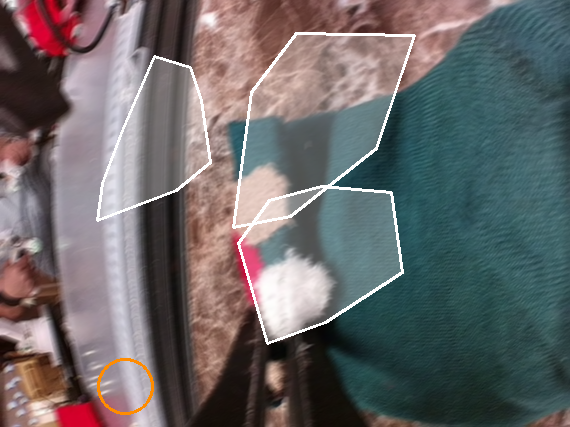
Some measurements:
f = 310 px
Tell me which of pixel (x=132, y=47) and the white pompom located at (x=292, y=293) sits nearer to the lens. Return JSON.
{"value": "white pompom located at (x=292, y=293)"}

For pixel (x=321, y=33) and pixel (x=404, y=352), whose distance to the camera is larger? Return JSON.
{"value": "pixel (x=321, y=33)"}

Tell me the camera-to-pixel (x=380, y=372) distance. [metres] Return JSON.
{"value_m": 0.067}

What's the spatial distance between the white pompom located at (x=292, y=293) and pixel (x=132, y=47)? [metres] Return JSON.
{"value_m": 0.208}

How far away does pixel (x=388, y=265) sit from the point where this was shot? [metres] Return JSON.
{"value_m": 0.065}

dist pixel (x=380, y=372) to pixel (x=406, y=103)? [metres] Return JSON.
{"value_m": 0.065}

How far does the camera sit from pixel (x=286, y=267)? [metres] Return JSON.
{"value_m": 0.072}

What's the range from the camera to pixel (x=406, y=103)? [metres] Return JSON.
{"value_m": 0.061}

